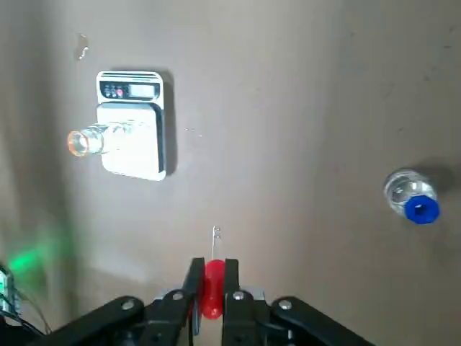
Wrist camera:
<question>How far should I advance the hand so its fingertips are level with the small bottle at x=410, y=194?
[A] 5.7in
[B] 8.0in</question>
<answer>B</answer>
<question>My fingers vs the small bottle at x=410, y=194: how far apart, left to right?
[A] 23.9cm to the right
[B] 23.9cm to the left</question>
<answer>A</answer>
